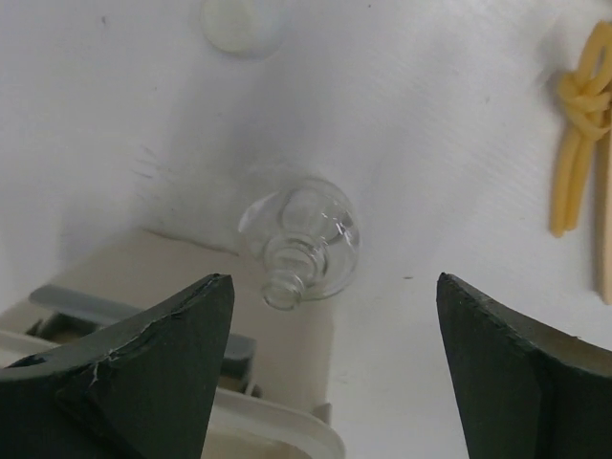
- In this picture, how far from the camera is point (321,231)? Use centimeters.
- It's about 29.8 cm away.
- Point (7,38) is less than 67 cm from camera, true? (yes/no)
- Yes
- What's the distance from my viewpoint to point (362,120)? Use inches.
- The camera is 9.9 in from point (362,120).
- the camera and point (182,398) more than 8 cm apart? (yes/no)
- Yes
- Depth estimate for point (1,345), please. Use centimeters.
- Its depth is about 18.3 cm.
